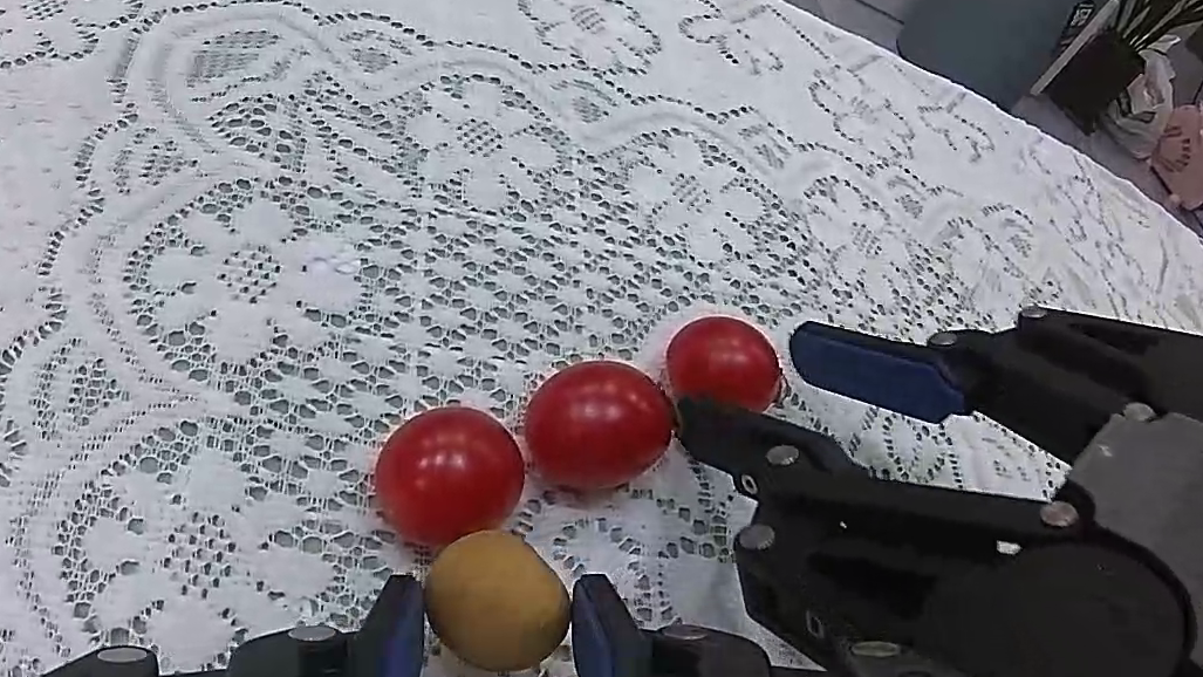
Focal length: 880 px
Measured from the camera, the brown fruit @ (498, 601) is 14.6 cm away.
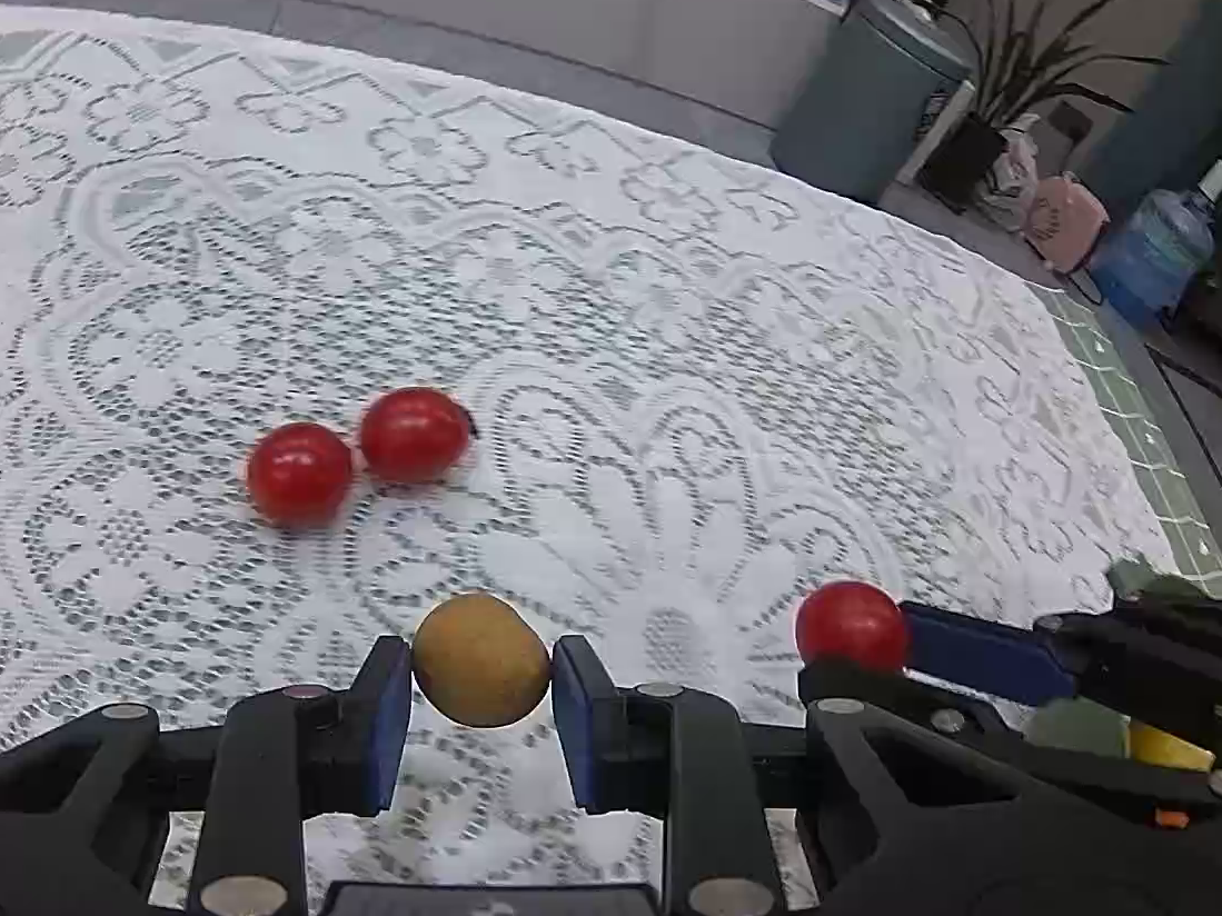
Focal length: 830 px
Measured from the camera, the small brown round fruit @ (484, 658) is 14.6 cm away.
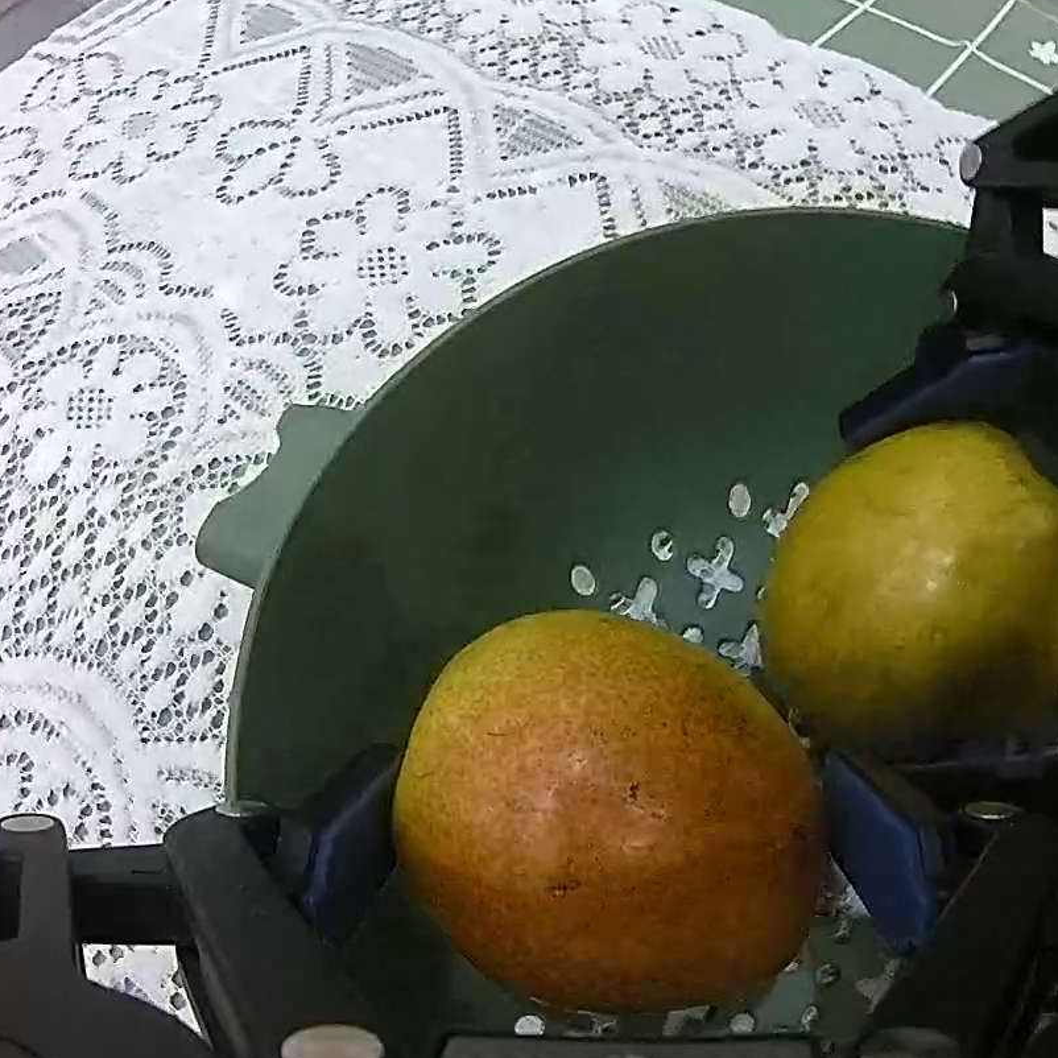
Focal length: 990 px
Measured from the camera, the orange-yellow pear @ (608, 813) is 11.6 cm away.
